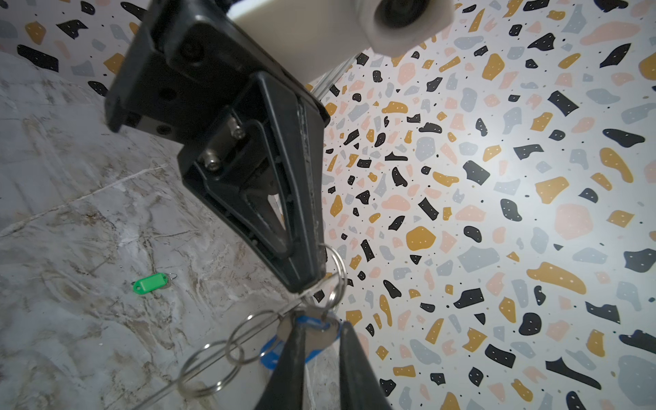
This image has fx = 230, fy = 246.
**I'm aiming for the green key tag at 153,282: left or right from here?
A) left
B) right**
A

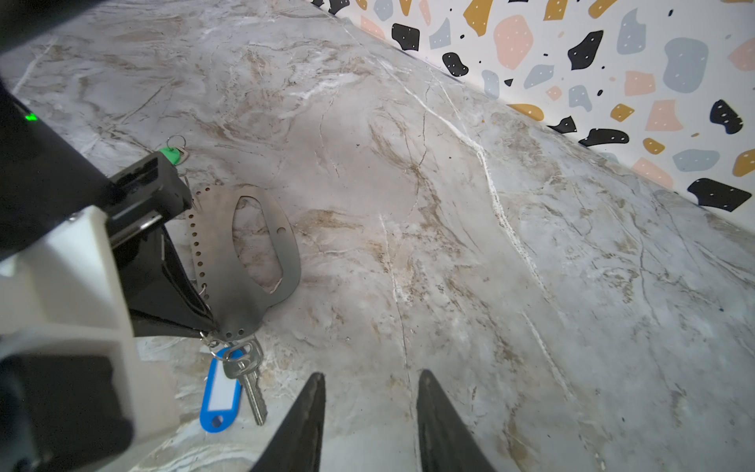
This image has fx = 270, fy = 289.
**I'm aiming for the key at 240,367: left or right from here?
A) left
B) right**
A

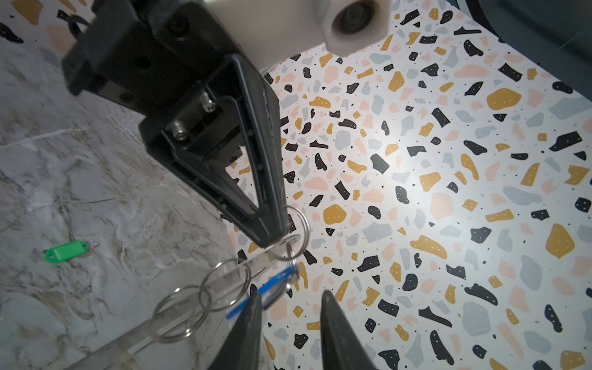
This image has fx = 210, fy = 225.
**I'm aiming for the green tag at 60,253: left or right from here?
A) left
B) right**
A

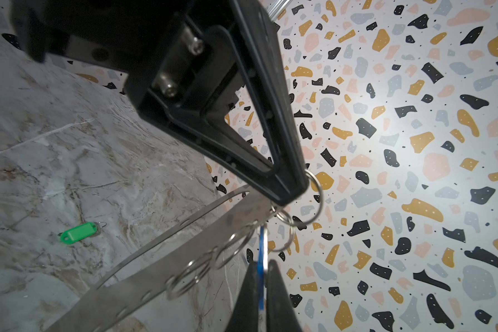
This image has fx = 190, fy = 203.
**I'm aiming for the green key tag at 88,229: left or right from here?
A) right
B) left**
B

